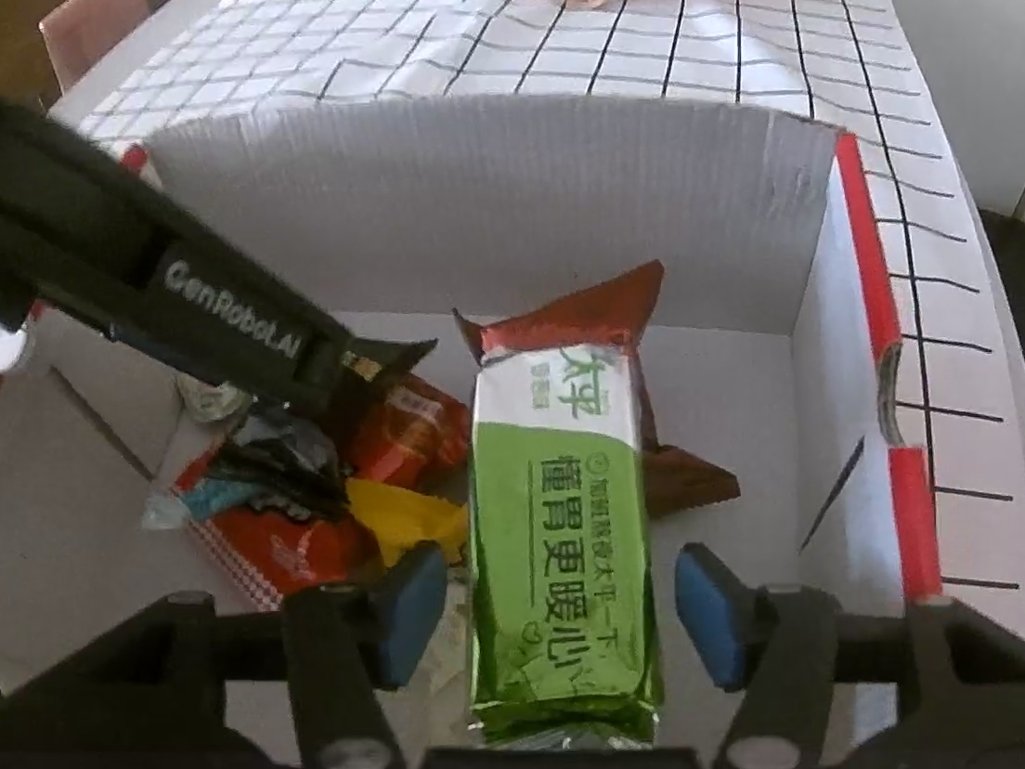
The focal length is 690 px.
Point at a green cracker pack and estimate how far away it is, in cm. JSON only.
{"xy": [559, 545], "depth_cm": 14.7}
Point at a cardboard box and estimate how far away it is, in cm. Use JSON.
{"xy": [394, 210], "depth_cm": 25.7}
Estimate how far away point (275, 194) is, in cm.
25.5
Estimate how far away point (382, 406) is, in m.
0.237
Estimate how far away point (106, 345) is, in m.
0.228
